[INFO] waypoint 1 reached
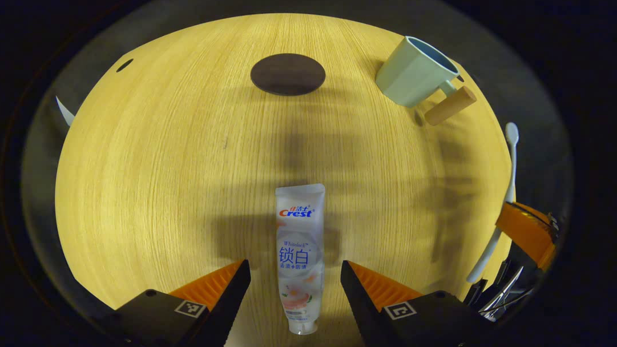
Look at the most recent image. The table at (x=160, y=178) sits 0.167 m from the camera.
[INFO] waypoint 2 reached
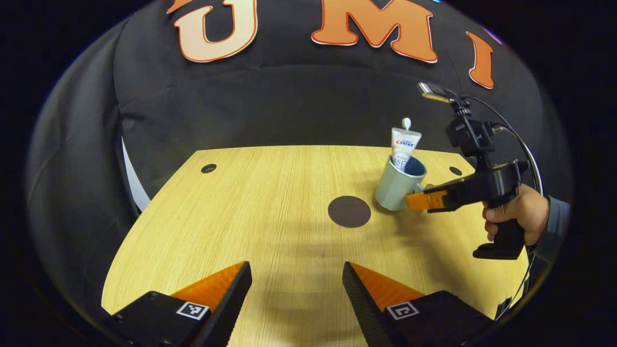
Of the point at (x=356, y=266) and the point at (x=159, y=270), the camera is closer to the point at (x=356, y=266).
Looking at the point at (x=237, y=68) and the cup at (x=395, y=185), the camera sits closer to the cup at (x=395, y=185).
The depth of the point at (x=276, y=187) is 0.368 m.
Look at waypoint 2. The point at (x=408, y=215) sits 0.308 m from the camera.
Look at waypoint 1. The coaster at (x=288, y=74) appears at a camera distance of 0.221 m.
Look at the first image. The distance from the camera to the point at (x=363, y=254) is 0.183 m.
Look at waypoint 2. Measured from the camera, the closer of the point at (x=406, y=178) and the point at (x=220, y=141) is the point at (x=406, y=178).
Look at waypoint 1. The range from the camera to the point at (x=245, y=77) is 0.214 m.
